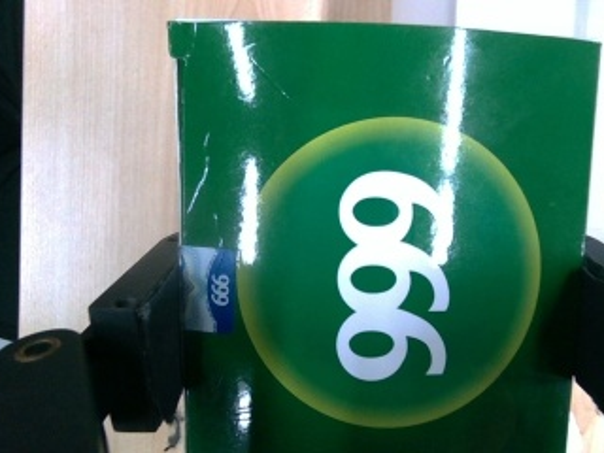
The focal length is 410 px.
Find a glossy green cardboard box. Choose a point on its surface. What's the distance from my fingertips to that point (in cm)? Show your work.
Where the fingertips would meet: pixel (371, 250), depth ≈ 11.2 cm
Glossy green cardboard box: pixel (387, 140), depth ≈ 6.4 cm
Ahead = object depth - fingertip depth = 6.4 - 11.2 = -4.8 cm
Right of the fingertips ≈ -0.1 cm
Down from the fingertips ≈ -2.0 cm
Distance = √(ahead² + right² + down²) = √((-4.8)² + (-0.1)² + (-2.0)²) = 5.2 cm
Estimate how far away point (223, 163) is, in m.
0.065
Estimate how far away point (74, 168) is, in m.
0.250
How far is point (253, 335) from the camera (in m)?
0.068
